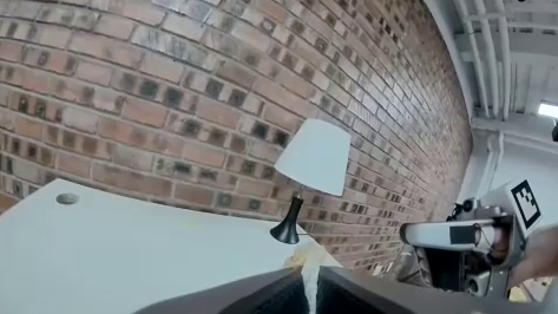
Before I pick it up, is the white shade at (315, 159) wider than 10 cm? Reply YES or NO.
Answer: YES
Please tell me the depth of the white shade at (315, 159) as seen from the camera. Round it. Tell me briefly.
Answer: About 44 cm.
